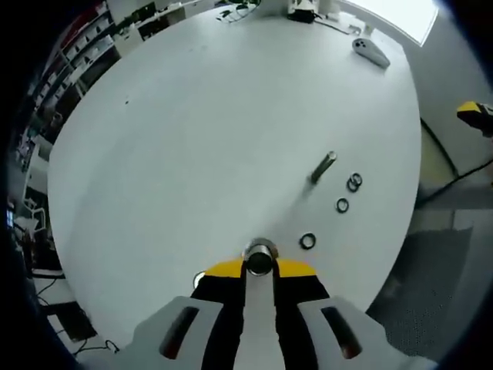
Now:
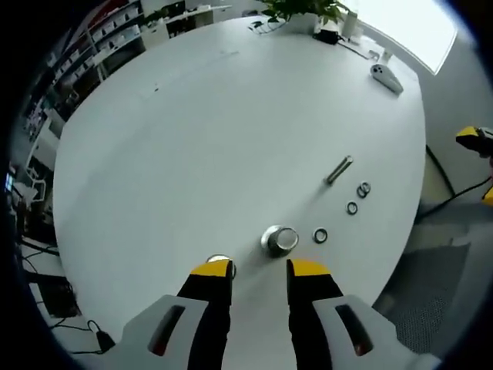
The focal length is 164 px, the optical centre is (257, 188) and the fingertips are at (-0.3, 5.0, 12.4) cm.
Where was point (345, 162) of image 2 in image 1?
[328, 159]
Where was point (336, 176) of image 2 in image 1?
[320, 173]
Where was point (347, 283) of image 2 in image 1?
[341, 284]
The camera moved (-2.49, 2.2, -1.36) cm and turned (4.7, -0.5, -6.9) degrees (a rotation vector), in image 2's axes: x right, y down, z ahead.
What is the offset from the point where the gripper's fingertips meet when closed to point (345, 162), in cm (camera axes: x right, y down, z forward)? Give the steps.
Match in image 1: (328, 159)
Lens distortion: too large to triangulate
Depth ≈ 15.5 cm
Right of the camera ≈ 9.4 cm
Down from the camera ≈ -2.8 cm
Offset = (right, down, depth) - fingertips = (9.4, -2.8, 15.5) - (-0.3, 5.0, 12.4) = (9.7, -7.8, 3.1) cm
Would the fingertips close on that exact spot? no
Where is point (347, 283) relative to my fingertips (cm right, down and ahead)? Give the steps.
Match in image 1: (341, 284)
Lens distortion: too large to triangulate
Depth ≈ 15.9 cm
Right of the camera ≈ 11.4 cm
Down from the camera ≈ 12.0 cm
Offset = (right, down, depth) - fingertips = (11.4, 12.0, 15.9) - (-0.3, 5.0, 12.4) = (11.7, 7.0, 3.5) cm
Would the fingertips close on that exact spot? no
